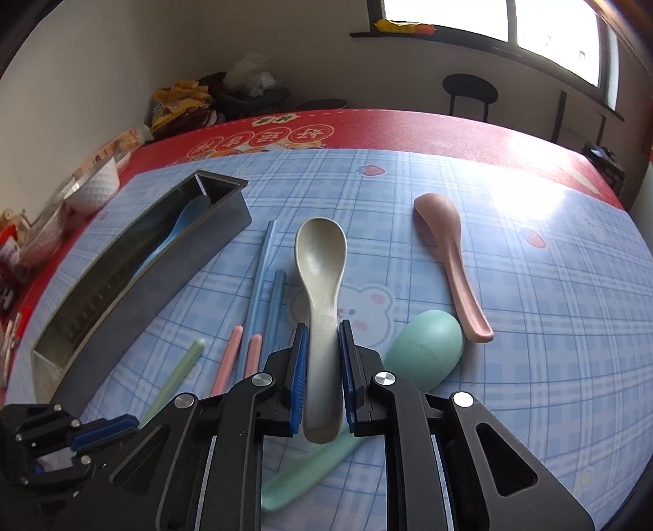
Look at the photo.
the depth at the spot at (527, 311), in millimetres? 131 millimetres
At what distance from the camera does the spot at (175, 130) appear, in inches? 25.3 inches
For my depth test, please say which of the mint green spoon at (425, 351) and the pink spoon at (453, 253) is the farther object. The pink spoon
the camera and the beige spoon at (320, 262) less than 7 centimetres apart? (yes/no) No
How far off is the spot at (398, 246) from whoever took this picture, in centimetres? 18.3 centimetres
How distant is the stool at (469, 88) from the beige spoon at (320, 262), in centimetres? 111.2 centimetres
